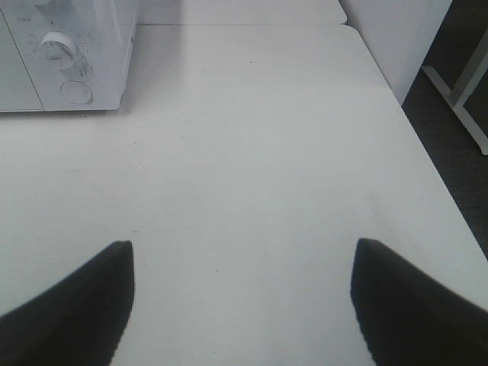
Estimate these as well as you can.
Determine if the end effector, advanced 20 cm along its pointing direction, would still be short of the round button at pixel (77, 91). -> Yes
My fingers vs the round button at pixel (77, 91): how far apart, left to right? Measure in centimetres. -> Estimate: 19.7 cm to the left.
